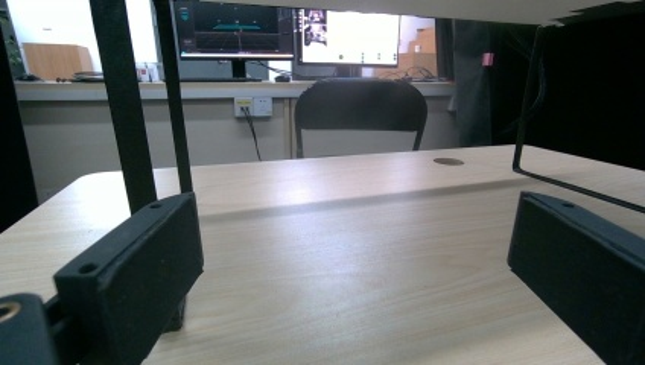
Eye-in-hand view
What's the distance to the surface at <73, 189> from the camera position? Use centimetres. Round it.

About 43 cm.

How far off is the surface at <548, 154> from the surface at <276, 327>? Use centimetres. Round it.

About 70 cm.

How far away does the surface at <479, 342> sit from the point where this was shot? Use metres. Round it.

About 0.19 m.

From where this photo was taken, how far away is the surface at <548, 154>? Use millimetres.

About 669 mm.

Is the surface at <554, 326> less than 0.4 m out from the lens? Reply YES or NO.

YES.

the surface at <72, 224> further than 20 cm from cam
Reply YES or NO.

YES.

